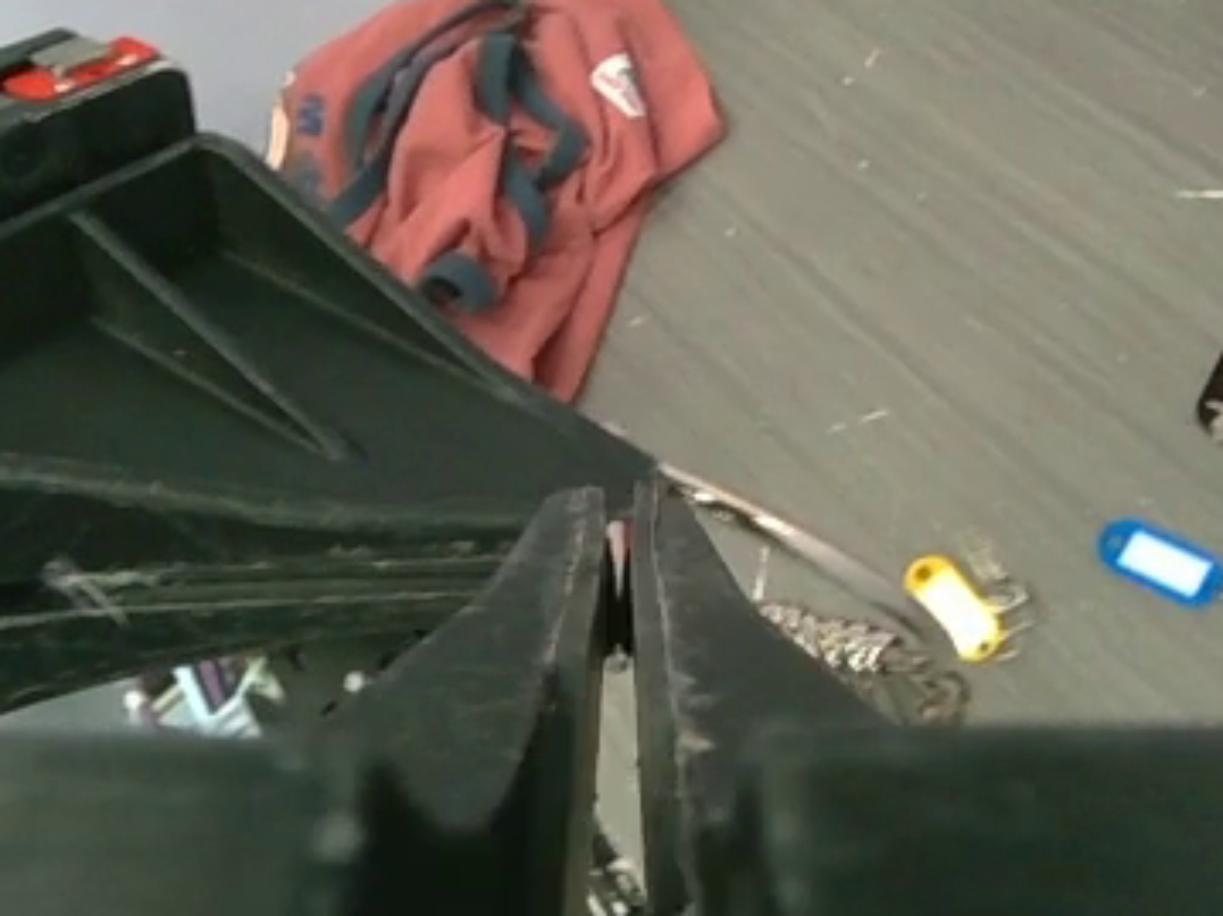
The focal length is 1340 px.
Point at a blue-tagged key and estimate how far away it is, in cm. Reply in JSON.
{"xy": [1142, 549], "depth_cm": 51.2}
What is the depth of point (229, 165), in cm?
17.7
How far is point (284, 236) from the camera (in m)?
0.178
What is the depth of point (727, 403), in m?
0.619
